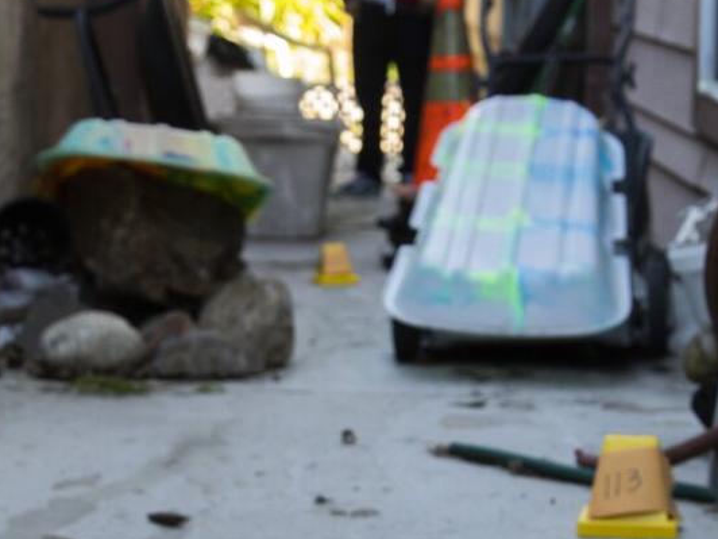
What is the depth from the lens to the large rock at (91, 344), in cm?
643.0
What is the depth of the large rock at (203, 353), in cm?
651.2
